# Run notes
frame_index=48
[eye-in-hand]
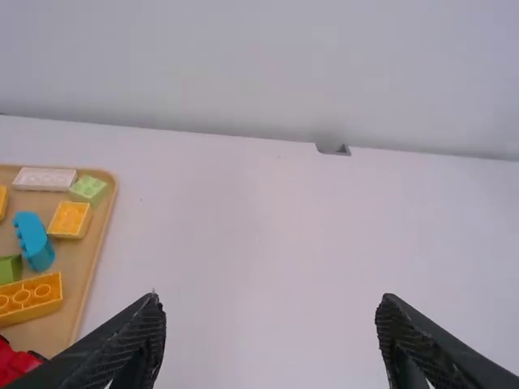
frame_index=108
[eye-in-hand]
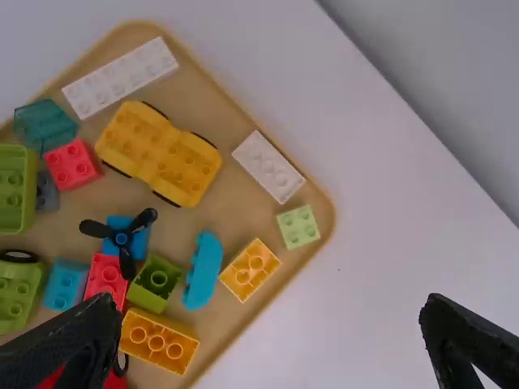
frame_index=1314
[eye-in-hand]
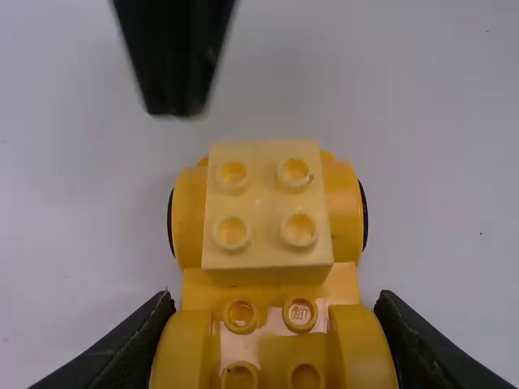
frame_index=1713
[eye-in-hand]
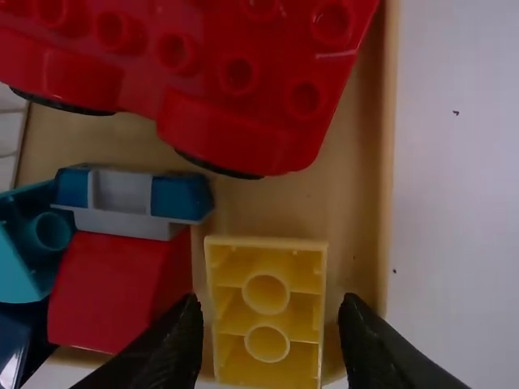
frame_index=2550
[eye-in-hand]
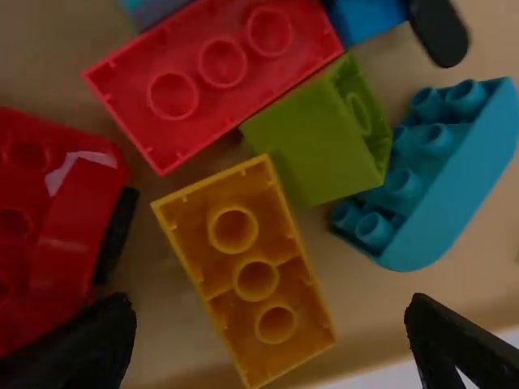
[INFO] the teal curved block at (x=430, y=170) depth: 9.0 cm
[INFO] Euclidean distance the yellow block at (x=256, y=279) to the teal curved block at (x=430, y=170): 5.9 cm
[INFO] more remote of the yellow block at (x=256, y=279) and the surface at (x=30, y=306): the yellow block at (x=256, y=279)
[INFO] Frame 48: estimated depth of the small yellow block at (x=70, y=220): 35.4 cm
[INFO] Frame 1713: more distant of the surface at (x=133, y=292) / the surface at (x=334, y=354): the surface at (x=334, y=354)
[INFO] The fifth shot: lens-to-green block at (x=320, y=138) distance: 8.2 cm
